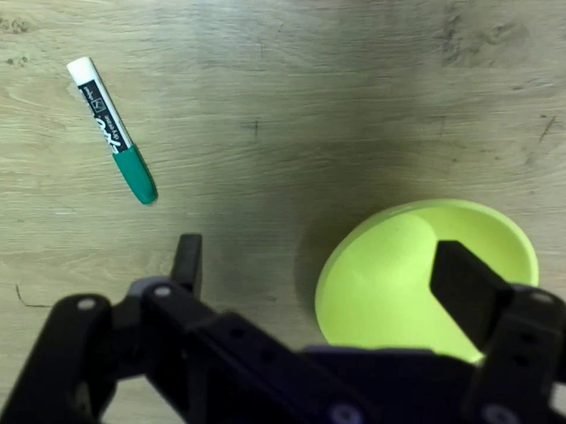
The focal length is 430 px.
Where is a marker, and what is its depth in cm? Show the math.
Position in the image: (81, 68)
Edges: (77, 59), (150, 202)
Apparent span = sqrt((150 - 77)**2 + (202 - 59)**2) = 161 px
Real span ~ 13.0 cm
Distance = focal length * real span / apparent span = 430 * 13.0 / 161 = 34.7 cm
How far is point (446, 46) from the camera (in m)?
0.33
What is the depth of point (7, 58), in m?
0.34
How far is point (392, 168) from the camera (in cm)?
37.4
